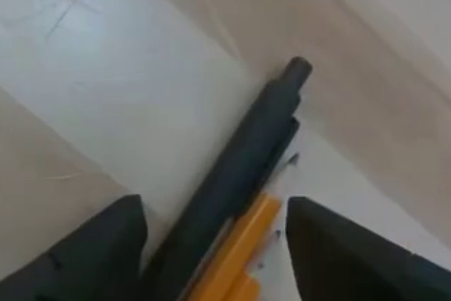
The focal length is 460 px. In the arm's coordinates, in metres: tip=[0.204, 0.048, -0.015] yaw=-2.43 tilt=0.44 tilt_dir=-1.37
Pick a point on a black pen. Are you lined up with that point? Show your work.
Black pen: pixel (243, 168)
Going straight down, the gripper lands at: (212, 211)
Error right in the picture ≈ 0.008 m
Error up in the picture ≈ 0.010 m
Picture right, in the arm's axes = (cos(yaw), sin(yaw)) = (cos(-2.43), sin(-2.43)) = (-0.757, -0.653)
Picture up, in the arm's axes = (-sin(yaw), cos(yaw)) = (0.653, -0.757)
Move = error right * picture right + error up * picture up = 0.008 * (-0.757, -0.653) + 0.010 * (0.653, -0.757) = (0.000, -0.013) m
Target = tip + move = (0.204, 0.048) + (0.000, -0.013) = (0.204, 0.035) m
Length of the move = sqrt(0.000^2 + (-0.013)^2) = 0.013 m
Lined up (within 0.02 m)? 0.013 < 0.02, so yes
